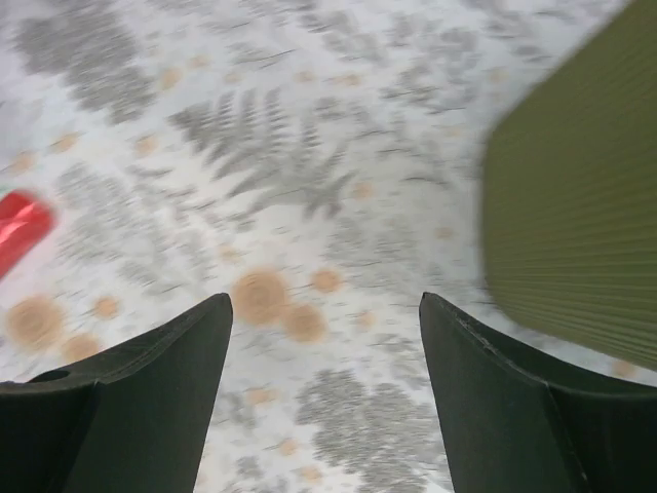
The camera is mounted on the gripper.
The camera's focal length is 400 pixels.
What's the depth of the spot at (74, 278) in this frame?
1) 58.8cm
2) 110.9cm
3) 31.2cm
4) 209.2cm
Answer:
3
What's the depth of the spot at (258, 220) in this frame?
1) 32.9cm
2) 15.8cm
Answer:
1
What's the depth of the spot at (187, 200) in this frame?
1) 61.7cm
2) 17.1cm
3) 32.5cm
4) 117.3cm
Answer:
3
What's the depth of the spot at (584, 382) in this frame?
1) 7.1cm
2) 13.1cm
Answer:
1
What's the depth of the spot at (335, 58) in this frame?
1) 34.5cm
2) 61.9cm
Answer:
1
What's the depth of the spot at (591, 240) in this frame?
1) 11.5cm
2) 36.4cm
3) 20.4cm
Answer:
3
